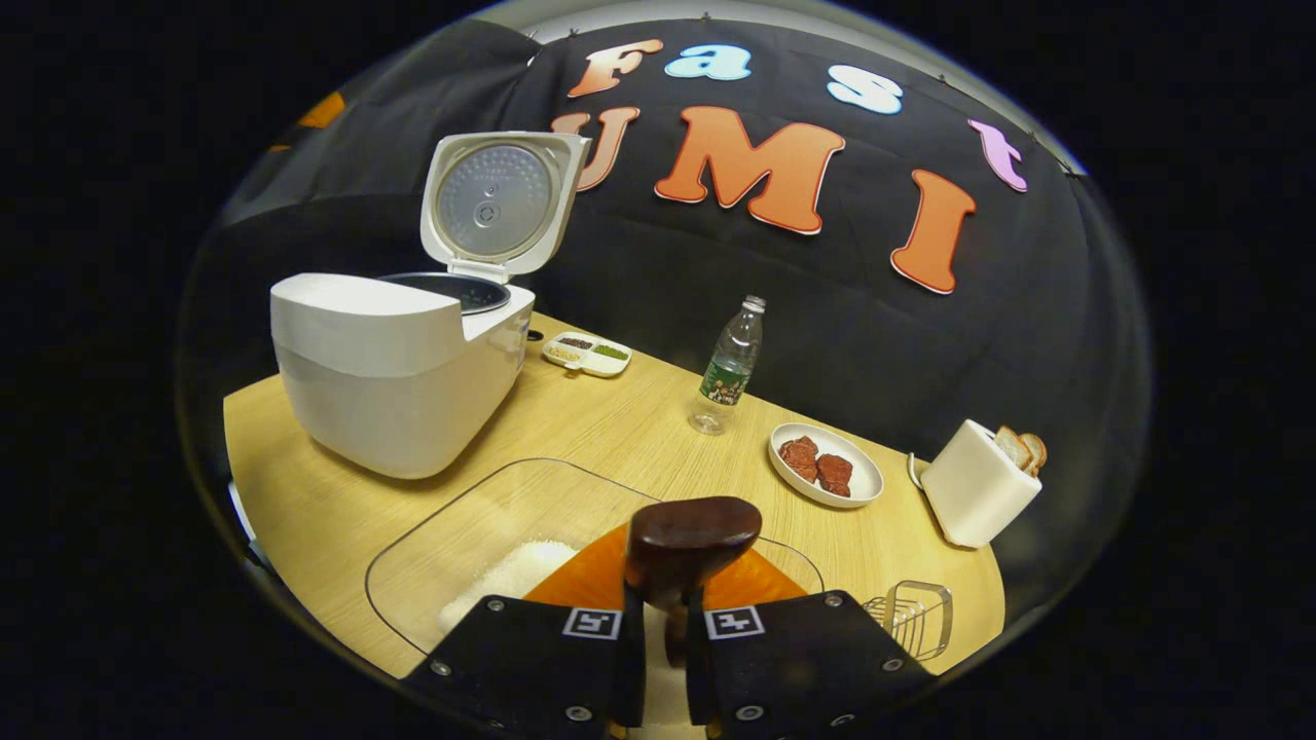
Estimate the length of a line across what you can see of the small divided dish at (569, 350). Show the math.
Actual size ≈ 17.0 cm
Edges: (544, 344), (628, 363)
Size in pixels = sqrt((628 - 544)^2 + (363 - 344)^2) = 86 px
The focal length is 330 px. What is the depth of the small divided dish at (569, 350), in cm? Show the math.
Depth = focal length * actual size / size in pixels = 330 * 17.0 / 86 = 65.2 cm
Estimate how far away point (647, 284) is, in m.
0.69
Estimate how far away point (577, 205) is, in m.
0.69
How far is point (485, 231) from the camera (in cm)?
35.3
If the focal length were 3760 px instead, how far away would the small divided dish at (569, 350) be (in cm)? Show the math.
Depth = focal length * actual size / size in pixels = 3760 * 17.0 / 86 = 743.3 cm
